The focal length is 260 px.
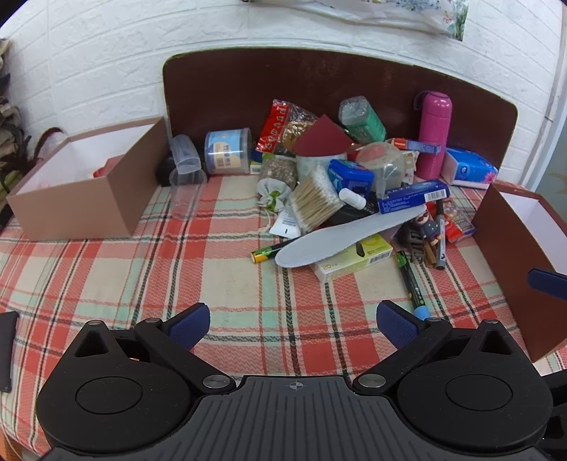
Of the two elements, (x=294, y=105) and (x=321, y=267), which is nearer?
(x=321, y=267)

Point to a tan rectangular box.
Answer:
(81, 199)

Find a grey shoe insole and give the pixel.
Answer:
[347,234]

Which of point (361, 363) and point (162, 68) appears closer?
point (361, 363)

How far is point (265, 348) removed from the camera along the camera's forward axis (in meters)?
0.273

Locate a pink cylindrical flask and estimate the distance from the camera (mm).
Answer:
(434, 135), 462 mm

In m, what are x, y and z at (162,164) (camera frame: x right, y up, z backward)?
(-0.261, 0.150, -0.466)

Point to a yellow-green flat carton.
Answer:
[354,257]

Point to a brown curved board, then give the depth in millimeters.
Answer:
(319, 82), 449 millimeters

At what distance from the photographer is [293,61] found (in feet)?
1.375

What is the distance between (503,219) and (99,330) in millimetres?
487

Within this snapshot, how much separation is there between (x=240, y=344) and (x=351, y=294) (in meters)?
0.150

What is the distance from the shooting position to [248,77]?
435mm

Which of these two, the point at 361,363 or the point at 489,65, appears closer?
the point at 361,363

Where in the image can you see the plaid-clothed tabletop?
(106, 277)

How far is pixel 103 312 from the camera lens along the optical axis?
0.281 m

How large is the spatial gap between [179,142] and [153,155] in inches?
2.32

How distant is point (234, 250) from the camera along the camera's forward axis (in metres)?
0.373

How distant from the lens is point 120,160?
0.328 m

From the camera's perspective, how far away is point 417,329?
9.8 centimetres

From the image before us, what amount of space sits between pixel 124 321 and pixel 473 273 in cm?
51.9

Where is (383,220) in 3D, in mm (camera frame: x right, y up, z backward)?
(124, 28, -352)

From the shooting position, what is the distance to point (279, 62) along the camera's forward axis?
419 mm
